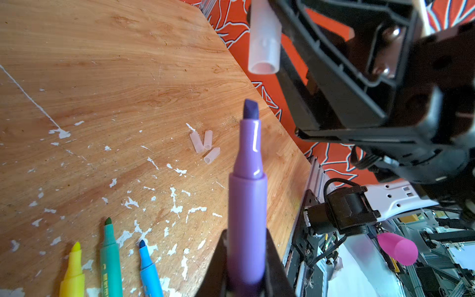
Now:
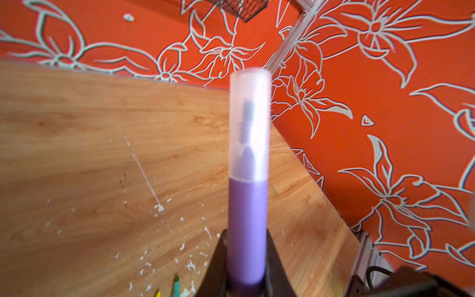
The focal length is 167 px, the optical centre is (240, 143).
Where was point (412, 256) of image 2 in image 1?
[347, 169]
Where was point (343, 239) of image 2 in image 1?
[298, 162]
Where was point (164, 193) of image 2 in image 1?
[68, 114]
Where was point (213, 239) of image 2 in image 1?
[163, 170]
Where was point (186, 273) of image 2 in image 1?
[124, 213]
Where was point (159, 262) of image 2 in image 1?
[72, 205]
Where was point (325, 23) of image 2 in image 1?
out of view
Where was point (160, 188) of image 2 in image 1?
[58, 106]
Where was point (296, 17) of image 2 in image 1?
out of view
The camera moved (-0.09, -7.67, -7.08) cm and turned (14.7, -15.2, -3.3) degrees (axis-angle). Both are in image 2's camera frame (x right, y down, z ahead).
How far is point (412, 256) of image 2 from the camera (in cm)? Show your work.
Match in image 1: (347, 169)
Lens distortion: small, but non-square pixels can throw off triangulation
Depth: about 53.8 cm
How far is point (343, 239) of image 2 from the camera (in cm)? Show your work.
Match in image 1: (298, 162)
Lens distortion: small, but non-square pixels can throw off triangulation
Depth: about 52.6 cm
